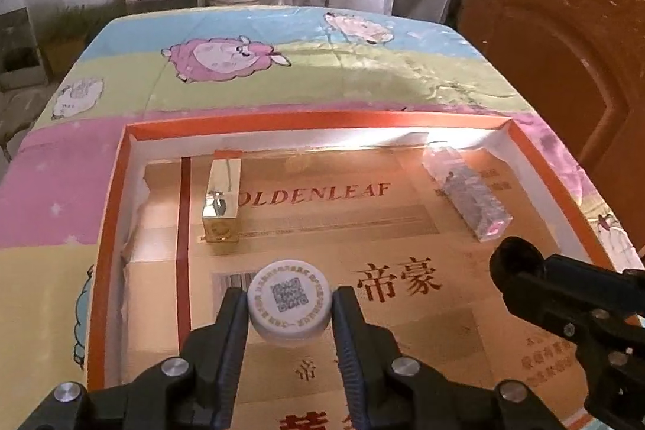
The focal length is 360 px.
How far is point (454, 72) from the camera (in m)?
0.385
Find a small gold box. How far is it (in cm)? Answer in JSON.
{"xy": [221, 200], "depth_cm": 18.9}
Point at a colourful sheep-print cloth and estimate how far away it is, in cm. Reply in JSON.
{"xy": [15, 333], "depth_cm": 14.4}
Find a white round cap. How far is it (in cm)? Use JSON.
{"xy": [290, 296], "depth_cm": 11.9}
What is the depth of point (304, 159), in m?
0.246
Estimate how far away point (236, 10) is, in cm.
45.2
